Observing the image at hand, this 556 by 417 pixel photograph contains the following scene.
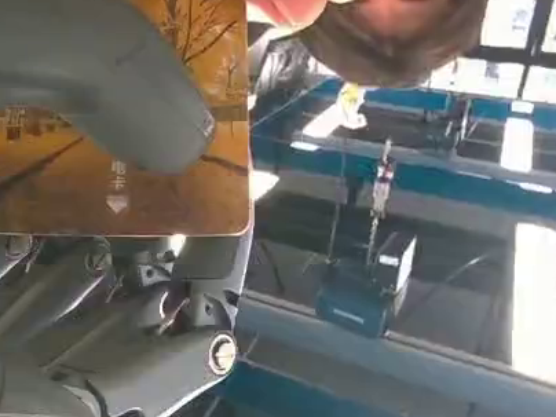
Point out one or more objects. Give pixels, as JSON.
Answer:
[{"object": "orange card", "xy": [63, 196]}]

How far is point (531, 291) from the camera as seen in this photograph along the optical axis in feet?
8.314

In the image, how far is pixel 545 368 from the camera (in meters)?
2.161

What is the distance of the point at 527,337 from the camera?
2.298 m

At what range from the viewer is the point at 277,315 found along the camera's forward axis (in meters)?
2.384

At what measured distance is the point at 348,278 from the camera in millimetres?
1977
